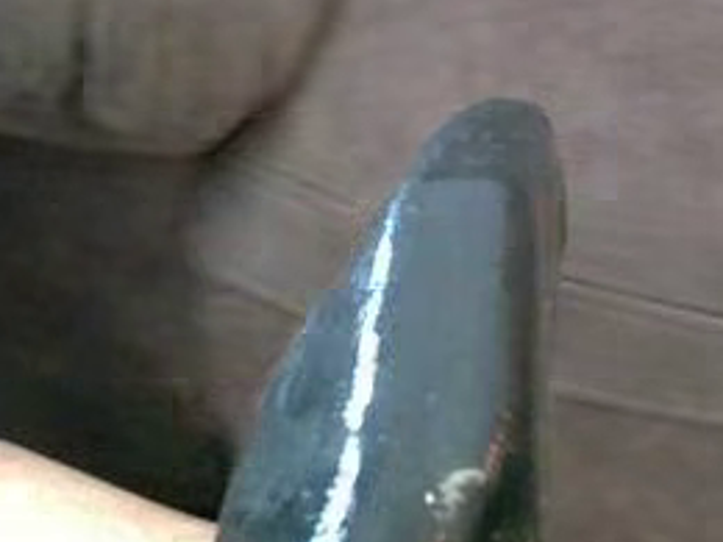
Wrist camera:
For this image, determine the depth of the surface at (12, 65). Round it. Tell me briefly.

32 centimetres from the camera.

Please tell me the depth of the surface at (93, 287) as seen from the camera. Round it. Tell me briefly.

Roughly 45 centimetres from the viewpoint.

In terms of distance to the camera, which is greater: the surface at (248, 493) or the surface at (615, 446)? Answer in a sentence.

The more distant is the surface at (615, 446).

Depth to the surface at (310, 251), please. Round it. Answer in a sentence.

The depth is 39 centimetres.

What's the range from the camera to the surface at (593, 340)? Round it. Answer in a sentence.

Its depth is about 37 centimetres.

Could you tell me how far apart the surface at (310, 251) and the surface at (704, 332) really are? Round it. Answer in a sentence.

They're about 13 centimetres apart.

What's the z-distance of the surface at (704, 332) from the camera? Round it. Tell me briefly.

36 centimetres, roughly.

